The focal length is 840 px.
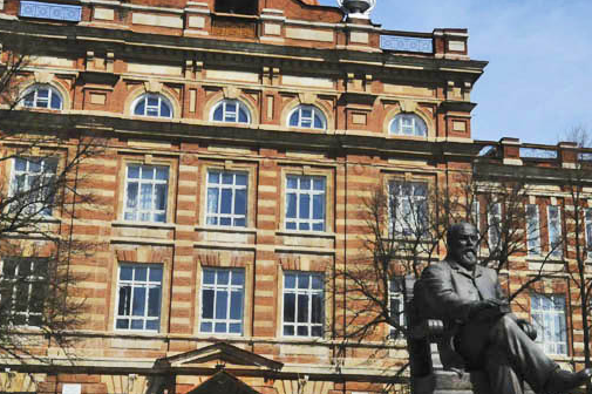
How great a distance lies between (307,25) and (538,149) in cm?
1136

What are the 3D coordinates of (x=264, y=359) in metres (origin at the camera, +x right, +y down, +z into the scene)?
(-1.09, 5.60, 28.97)

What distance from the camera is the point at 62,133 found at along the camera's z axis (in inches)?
1109

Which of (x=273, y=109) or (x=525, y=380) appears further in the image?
(x=273, y=109)

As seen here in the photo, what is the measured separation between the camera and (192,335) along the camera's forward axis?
97.8 ft

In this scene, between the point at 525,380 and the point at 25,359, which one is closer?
the point at 525,380

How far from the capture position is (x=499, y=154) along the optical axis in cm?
3606

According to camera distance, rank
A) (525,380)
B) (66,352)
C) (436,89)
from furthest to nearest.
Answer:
(436,89) → (66,352) → (525,380)

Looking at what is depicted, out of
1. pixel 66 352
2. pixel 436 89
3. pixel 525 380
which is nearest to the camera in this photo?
pixel 525 380

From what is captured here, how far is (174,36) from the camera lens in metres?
32.3

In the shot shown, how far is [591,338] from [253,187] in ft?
48.1

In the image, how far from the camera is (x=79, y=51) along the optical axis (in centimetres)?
3224

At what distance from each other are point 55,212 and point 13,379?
6.03 m

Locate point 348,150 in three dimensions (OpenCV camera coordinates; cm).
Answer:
(204, -180, 3257)

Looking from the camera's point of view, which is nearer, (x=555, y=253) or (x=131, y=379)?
(x=131, y=379)

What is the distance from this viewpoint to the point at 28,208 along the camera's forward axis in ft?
97.5

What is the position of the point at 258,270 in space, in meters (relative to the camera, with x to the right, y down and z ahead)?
(-1.39, 2.70, 31.01)

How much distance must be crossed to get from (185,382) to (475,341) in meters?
22.1

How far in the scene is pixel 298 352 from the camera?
30.4 meters

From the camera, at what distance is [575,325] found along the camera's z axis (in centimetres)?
3410

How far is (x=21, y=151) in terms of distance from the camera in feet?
96.4

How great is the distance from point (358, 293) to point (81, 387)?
1031 cm

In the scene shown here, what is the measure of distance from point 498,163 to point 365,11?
27.8 feet
